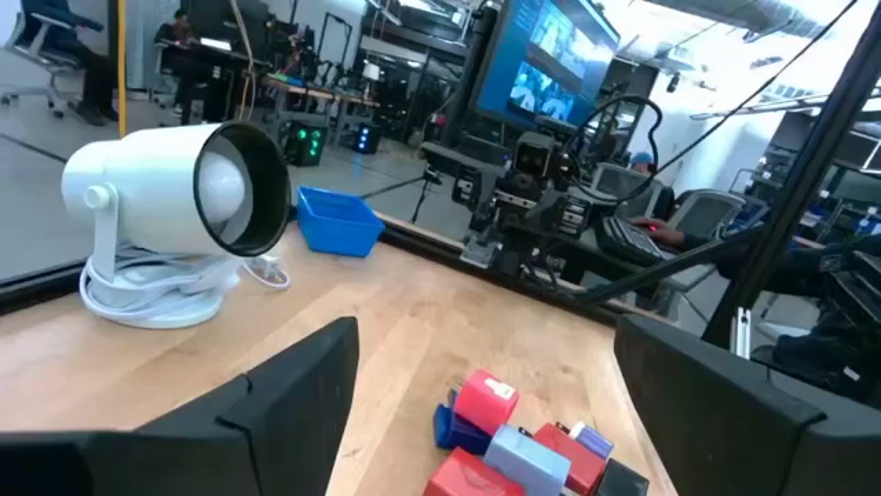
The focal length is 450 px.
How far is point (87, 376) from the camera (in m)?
0.30
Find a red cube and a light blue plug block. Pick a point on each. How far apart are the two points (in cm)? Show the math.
Red cube: at (487, 398), depth ≈ 32.8 cm
Light blue plug block: at (518, 456), depth ≈ 30.4 cm
Difference in the image plane ≈ 3.7 cm
Depth difference = 32.8 - 30.4 = 2.4 cm
Straight-line distance = sqrt(difference in the image plane^2 + depth difference^2) = sqrt(3.7^2 + 2.4^2) = 4.4 cm
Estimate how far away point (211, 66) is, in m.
3.49
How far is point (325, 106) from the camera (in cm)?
444.3
